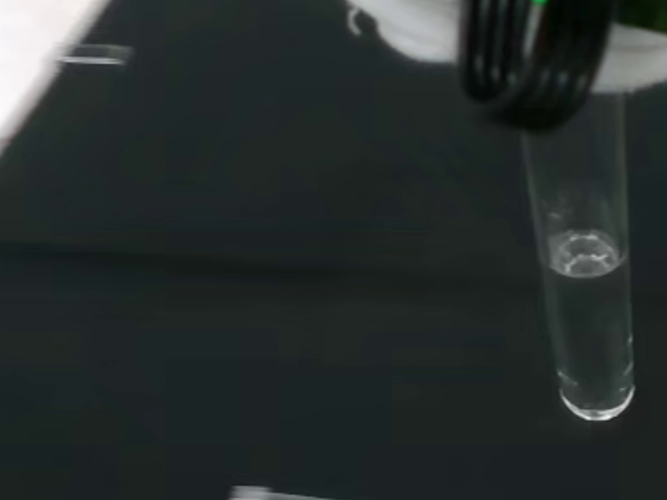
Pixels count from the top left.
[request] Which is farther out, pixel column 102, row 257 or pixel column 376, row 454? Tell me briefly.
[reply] Pixel column 102, row 257, I'd say.
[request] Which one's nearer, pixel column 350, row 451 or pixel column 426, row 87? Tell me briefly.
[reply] Looks like pixel column 350, row 451.
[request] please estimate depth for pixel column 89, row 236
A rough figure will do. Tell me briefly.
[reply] Around 24 in.
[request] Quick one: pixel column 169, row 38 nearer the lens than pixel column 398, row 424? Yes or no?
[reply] No
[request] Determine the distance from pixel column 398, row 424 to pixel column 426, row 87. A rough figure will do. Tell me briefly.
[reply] Straight line: 10 in.
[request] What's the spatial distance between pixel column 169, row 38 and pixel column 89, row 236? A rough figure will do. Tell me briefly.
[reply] 8 in or so.
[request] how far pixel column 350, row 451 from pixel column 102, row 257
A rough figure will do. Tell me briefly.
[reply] ~8 in
